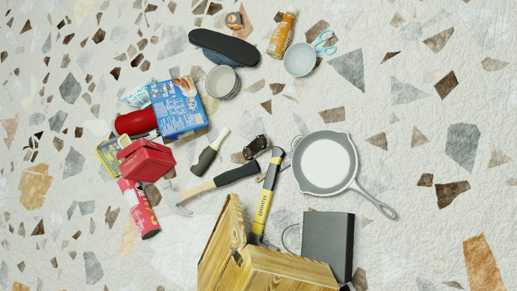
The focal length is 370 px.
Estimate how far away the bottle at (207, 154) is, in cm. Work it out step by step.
Opposite edges: (227, 128), (194, 174)
Actual size across the view ~ 18.7 cm
Apparent size = sqrt((227 - 194)**2 + (174 - 128)**2) = 57 px
Distance = focal length * actual size / apparent size = 370 * 18.7 / 57 = 121.4 cm
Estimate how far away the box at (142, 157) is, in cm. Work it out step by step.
Opposite edges: (117, 159), (174, 159)
Actual size across the view ~ 19.3 cm
Apparent size = 174 - 117 = 57 px
Distance = focal length * actual size / apparent size = 370 * 19.3 / 57 = 125.3 cm
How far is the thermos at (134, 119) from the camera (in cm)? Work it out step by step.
Opposite edges: (112, 130), (155, 117)
Actual size across the view ~ 16.4 cm
Apparent size = sqrt((155 - 112)**2 + (130 - 117)**2) = 45 px
Distance = focal length * actual size / apparent size = 370 * 16.4 / 45 = 134.8 cm
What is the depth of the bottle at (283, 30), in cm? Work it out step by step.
Opposite edges: (294, 7), (272, 57)
Actual size across the view ~ 17.3 cm
Apparent size = sqrt((294 - 272)**2 + (57 - 7)**2) = 55 px
Distance = focal length * actual size / apparent size = 370 * 17.3 / 55 = 116.4 cm
